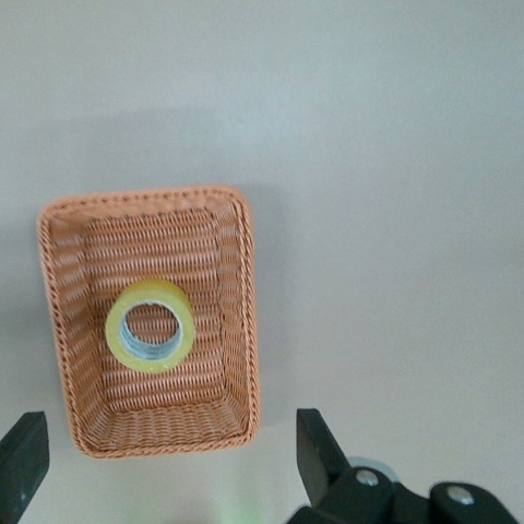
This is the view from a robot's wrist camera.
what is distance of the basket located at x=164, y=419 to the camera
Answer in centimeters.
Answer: I'd estimate 58.0 centimeters.
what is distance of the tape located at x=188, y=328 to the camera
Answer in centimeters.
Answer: I'd estimate 52.7 centimeters.
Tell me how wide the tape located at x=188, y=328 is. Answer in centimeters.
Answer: The tape located at x=188, y=328: about 11.1 centimeters.
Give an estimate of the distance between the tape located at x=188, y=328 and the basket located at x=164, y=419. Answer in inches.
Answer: Just about 5.9 inches.
